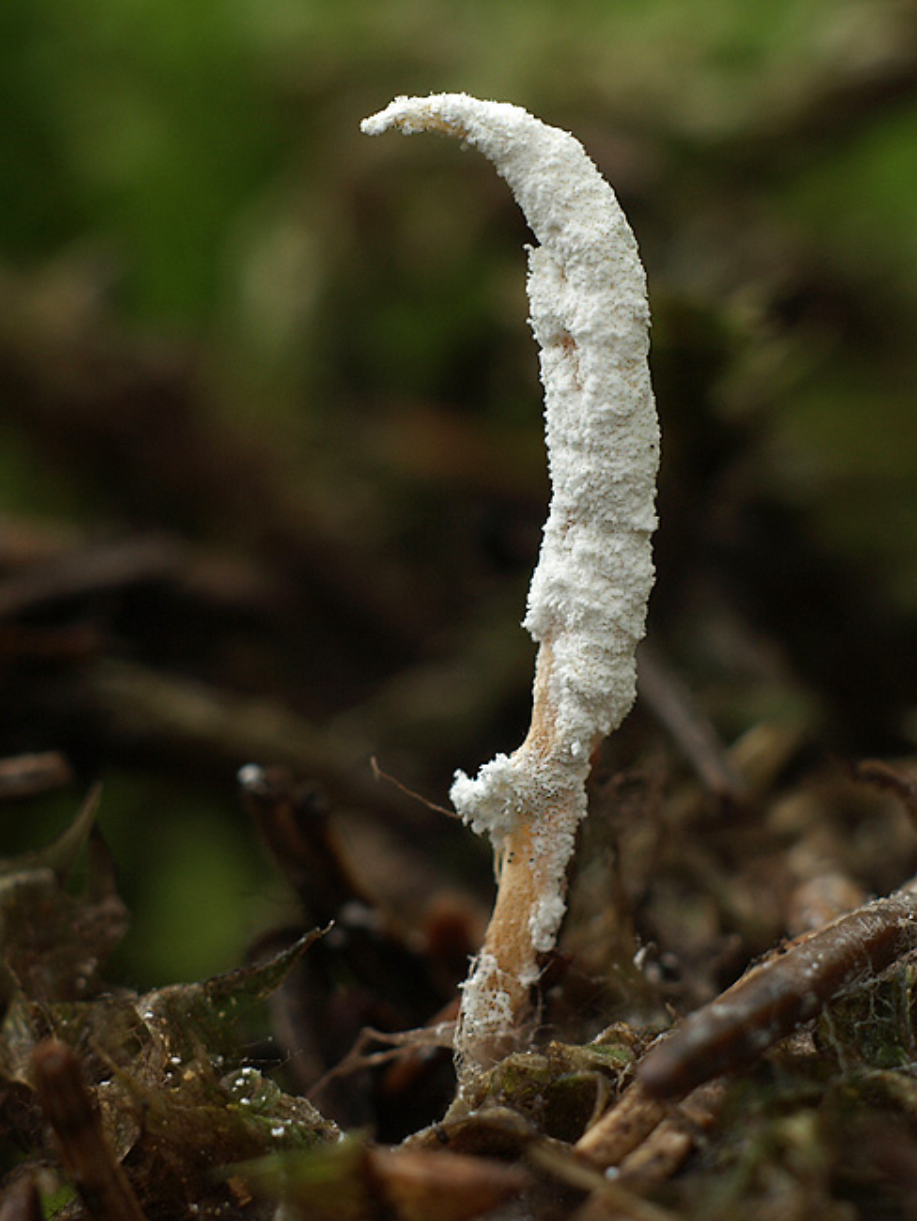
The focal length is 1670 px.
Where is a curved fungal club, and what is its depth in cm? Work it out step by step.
Position in the image: (574, 538)
Edges: (498, 1056), (574, 139)
Span in the image = √((574 - 498)² + (1056 - 139)²) = 920 px
Actual span ≈ 2.3 cm
Depth = focal length × actual span / span in the image = 1670 × 2.3 / 920 = 4.2 cm
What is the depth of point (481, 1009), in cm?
4.4
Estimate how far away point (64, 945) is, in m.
0.050
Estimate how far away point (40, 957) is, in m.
0.049
